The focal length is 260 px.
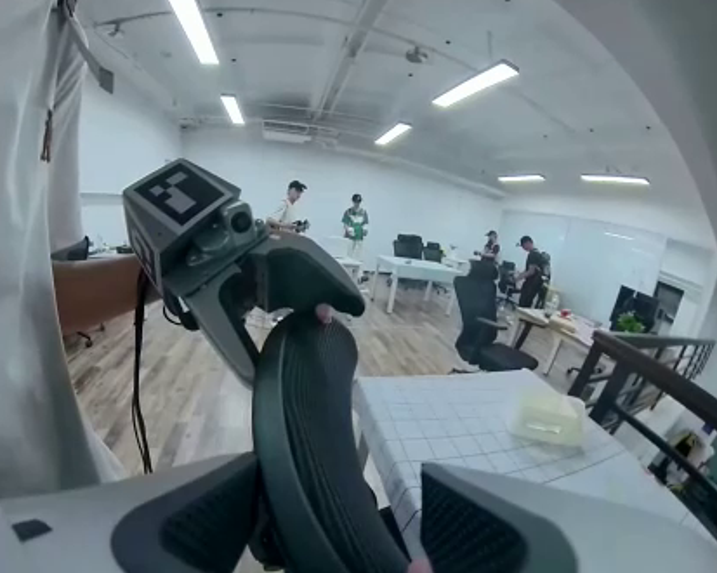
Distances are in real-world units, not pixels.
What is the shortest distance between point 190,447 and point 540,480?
5.209 feet

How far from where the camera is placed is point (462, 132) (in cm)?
514.7

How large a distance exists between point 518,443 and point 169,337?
9.333ft

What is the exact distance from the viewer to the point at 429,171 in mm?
5936

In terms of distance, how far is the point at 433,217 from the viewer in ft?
20.30

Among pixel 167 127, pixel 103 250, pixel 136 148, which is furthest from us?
pixel 167 127

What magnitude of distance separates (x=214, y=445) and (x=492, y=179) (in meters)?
7.54

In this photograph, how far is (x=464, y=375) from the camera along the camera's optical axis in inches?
35.67

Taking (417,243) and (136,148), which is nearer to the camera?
(136,148)

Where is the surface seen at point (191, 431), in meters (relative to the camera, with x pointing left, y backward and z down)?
(0.986, -1.214, 0.831)

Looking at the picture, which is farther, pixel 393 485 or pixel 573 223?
pixel 573 223

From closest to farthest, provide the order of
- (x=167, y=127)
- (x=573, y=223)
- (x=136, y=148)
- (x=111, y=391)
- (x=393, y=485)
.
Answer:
(x=393, y=485) → (x=111, y=391) → (x=136, y=148) → (x=167, y=127) → (x=573, y=223)

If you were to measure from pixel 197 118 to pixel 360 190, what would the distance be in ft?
12.10

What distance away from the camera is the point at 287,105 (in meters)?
4.52

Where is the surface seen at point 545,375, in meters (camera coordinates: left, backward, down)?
(-2.114, -2.489, 0.919)

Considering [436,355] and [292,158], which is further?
[292,158]

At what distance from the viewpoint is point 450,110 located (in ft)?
14.12

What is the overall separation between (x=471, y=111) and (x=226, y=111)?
4518mm

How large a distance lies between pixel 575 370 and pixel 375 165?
5.23 meters

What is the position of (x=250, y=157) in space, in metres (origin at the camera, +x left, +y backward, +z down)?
(2.187, -5.085, -2.772)

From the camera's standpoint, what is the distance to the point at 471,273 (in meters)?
2.12

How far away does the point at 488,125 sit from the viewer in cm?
454.9

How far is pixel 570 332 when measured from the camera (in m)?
1.76
